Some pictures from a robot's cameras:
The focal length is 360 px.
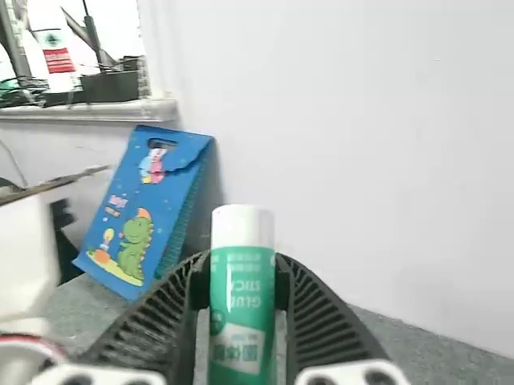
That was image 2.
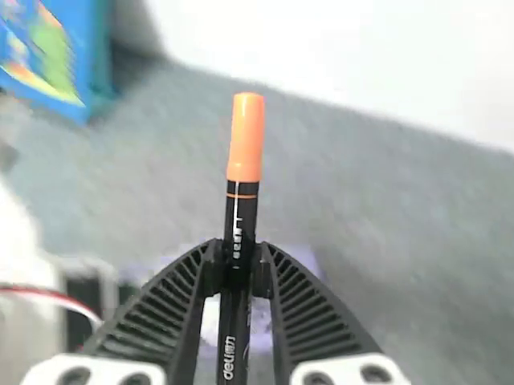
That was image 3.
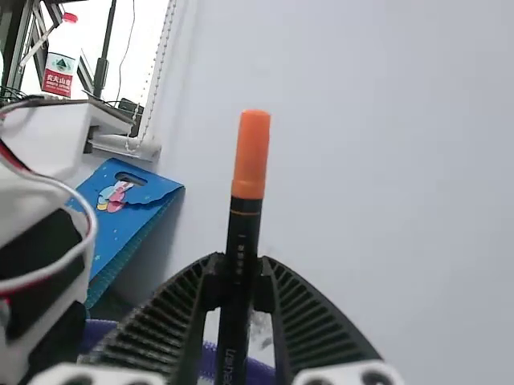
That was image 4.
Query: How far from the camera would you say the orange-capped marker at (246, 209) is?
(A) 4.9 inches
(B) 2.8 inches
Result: (A)
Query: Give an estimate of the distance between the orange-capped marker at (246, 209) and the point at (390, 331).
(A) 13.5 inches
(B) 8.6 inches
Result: (A)
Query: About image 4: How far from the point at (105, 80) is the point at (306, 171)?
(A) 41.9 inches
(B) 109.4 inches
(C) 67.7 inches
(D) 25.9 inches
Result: (D)
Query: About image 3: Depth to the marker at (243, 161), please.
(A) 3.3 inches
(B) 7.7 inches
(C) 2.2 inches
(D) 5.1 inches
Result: (D)
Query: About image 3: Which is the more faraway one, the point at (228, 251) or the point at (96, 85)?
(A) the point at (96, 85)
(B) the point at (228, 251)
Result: (A)
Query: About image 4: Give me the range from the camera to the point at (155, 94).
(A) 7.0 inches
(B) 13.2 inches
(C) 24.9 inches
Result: (C)
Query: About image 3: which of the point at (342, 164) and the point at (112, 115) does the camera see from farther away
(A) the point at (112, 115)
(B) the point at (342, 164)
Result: (A)
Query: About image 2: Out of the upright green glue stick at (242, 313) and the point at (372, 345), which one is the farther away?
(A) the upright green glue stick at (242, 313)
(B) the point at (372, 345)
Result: (A)
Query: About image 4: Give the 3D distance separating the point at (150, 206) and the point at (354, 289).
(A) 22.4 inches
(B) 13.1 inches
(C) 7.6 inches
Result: (B)
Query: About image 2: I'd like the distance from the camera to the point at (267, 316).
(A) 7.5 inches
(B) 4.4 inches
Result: (B)
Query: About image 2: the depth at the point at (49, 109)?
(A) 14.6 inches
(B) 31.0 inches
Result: (B)
